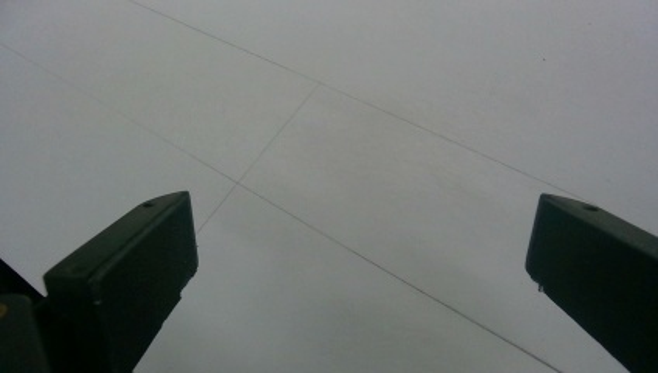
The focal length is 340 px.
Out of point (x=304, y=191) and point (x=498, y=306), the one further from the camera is point (x=304, y=191).
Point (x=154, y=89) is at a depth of twenty-five centimetres.
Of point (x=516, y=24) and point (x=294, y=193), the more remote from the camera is point (x=516, y=24).
